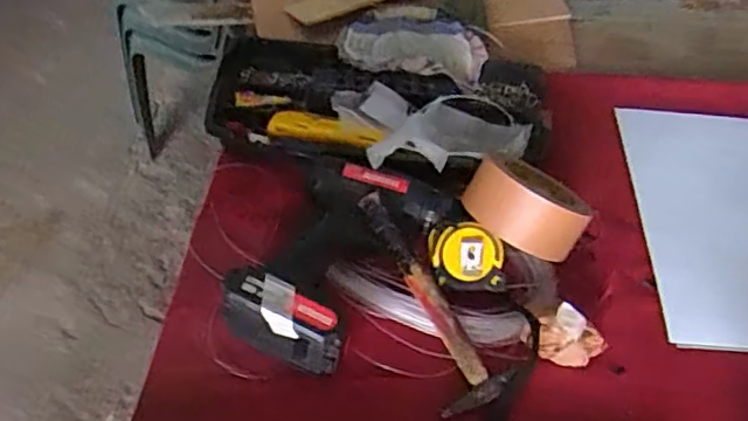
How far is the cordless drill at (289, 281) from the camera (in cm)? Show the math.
Edge pixels: (351, 202), (287, 363)
True span ≈ 15.3 cm
Apparent span = sqrt((351 - 287)^2 + (363 - 202)^2) = 173 px
Focal length ≈ 680 px
Distance = focal length * true span / apparent span = 680 * 15.3 / 173 = 60.1 cm
